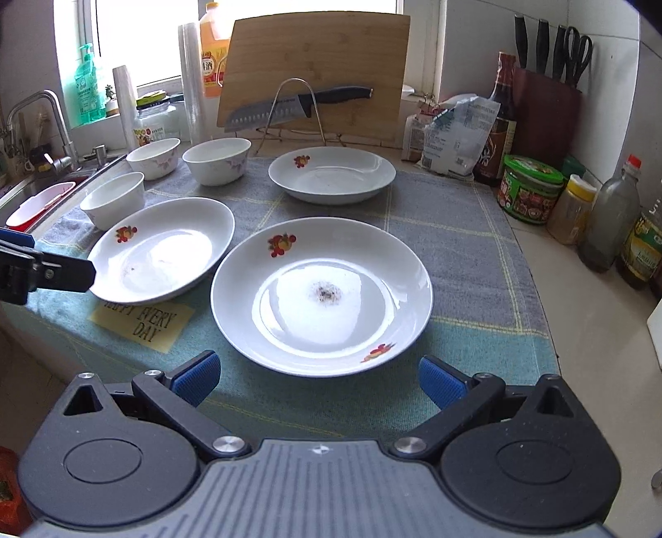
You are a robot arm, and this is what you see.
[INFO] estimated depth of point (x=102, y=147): 582mm.
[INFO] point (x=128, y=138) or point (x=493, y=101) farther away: Point (x=128, y=138).
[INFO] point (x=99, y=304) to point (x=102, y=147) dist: 580mm.
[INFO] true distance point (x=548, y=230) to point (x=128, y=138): 897mm.
